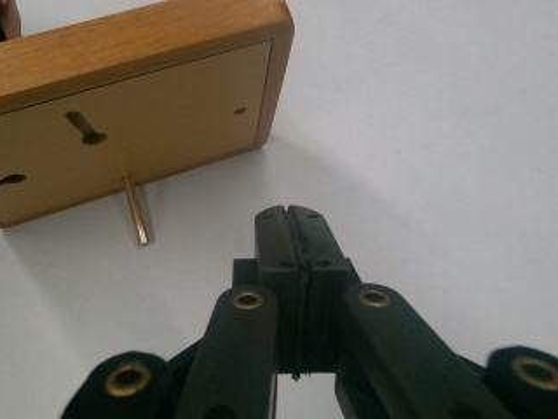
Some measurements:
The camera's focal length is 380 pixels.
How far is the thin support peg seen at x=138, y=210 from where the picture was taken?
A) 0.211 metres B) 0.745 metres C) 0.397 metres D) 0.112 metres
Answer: A
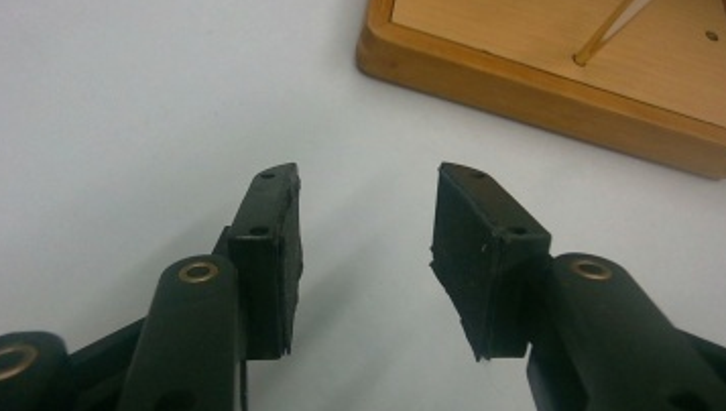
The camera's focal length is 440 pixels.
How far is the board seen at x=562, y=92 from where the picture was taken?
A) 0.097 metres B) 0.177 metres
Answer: B
